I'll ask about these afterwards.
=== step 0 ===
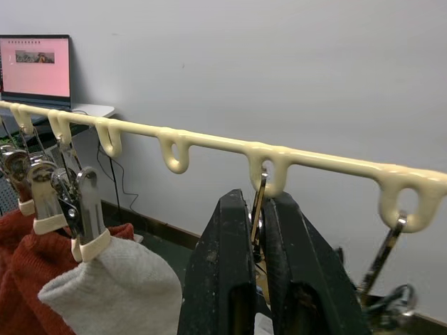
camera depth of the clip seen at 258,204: 0.089 meters
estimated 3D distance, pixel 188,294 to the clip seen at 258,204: 0.037 meters
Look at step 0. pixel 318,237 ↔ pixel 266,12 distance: 0.758 meters
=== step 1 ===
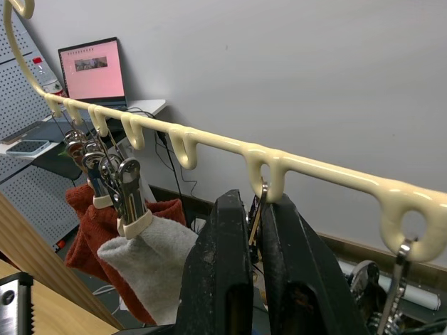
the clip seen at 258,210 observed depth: 0.089 meters
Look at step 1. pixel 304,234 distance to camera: 0.072 meters
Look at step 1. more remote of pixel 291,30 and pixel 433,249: pixel 291,30
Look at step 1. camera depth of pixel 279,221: 0.076 meters
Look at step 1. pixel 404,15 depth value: 0.603 meters
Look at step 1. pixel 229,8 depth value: 0.786 meters
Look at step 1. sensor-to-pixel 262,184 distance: 0.090 meters
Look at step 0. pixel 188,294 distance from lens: 0.061 meters
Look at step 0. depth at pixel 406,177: 0.079 meters
